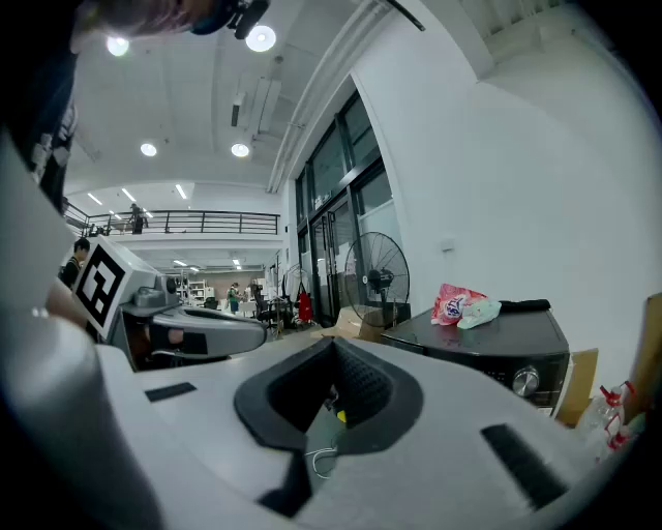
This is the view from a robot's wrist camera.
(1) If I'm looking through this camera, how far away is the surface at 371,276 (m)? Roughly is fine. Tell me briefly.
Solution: The camera is separated from the surface at 371,276 by 1.25 m.
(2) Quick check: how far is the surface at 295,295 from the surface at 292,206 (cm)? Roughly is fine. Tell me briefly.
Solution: The real-world distance between the surface at 295,295 and the surface at 292,206 is approximately 291 cm.
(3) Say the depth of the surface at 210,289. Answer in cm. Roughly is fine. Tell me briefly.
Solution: From where the picture was taken, the surface at 210,289 is about 439 cm away.
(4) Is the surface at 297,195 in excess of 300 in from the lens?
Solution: No.
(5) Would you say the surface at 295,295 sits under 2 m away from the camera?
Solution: No.
